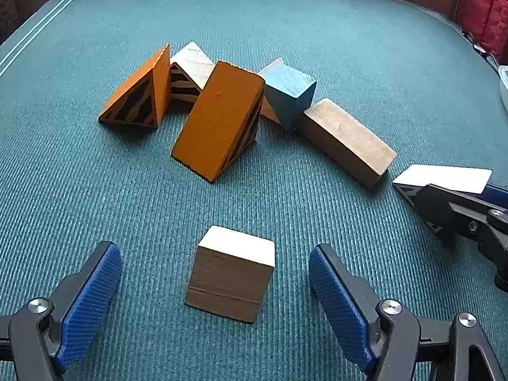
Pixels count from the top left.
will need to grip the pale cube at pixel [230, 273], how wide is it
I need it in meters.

approximately 0.030 m

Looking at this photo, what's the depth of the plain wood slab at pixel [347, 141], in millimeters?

approximately 155 mm

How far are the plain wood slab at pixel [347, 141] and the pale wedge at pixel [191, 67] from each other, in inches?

approximately 4.1 in

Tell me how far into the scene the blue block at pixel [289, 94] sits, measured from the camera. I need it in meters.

approximately 0.157 m

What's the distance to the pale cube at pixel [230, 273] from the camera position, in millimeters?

approximately 105 mm

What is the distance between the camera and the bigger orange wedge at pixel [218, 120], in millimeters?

approximately 149 mm

